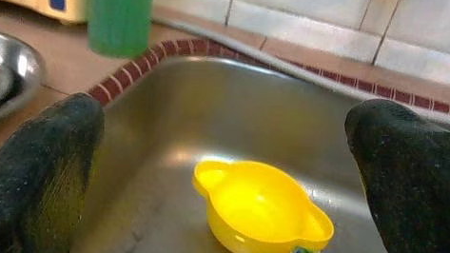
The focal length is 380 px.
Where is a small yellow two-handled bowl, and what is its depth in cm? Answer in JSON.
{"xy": [261, 212], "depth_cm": 37.7}
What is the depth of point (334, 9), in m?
0.450
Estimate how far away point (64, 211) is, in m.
0.074
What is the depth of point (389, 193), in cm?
8.1
